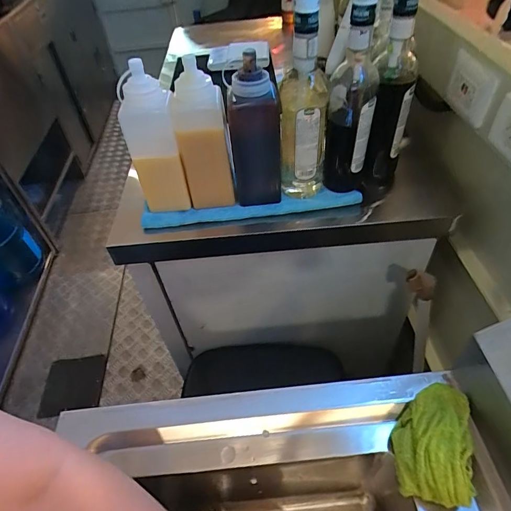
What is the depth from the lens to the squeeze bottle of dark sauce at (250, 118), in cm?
62.2
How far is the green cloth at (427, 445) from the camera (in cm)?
37.9
